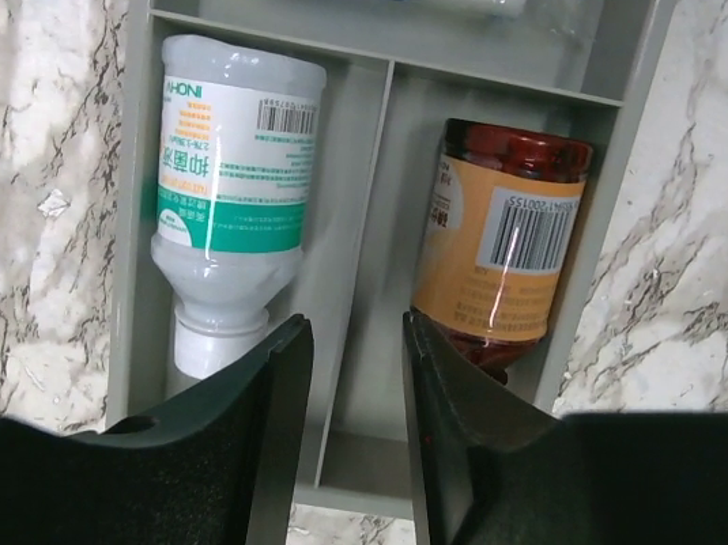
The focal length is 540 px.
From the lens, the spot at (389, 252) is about 19 cm away.
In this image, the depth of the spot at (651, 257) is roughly 19 cm.
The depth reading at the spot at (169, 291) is 19 cm.
